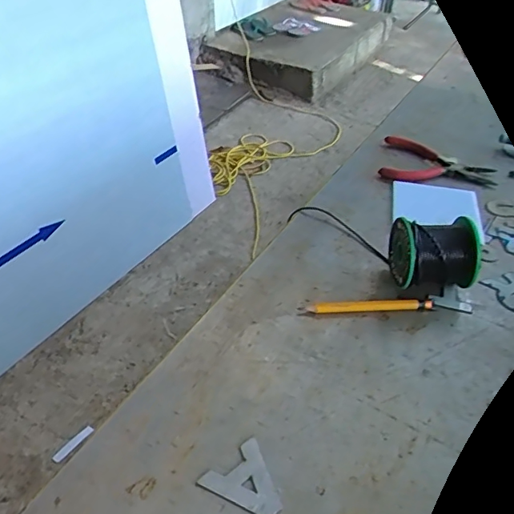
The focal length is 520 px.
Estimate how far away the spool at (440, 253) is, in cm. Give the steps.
Opposite edges: (388, 253), (481, 253)
Physical size parallel to the image plane ≈ 9.5 cm
Size in the image = 481 − 388 = 93 px
Depth = focal length × physical size / size in the image = 520 × 9.5 / 93 = 53.1 cm
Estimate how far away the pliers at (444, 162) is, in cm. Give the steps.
Opposite edges: (382, 167), (495, 186)
Physical size parallel to the image plane ≈ 16.2 cm
Size in the image = √((495 − 382)² + (186 − 167)²) = 115 px
Depth = focal length × physical size / size in the image = 520 × 16.2 / 115 = 73.3 cm
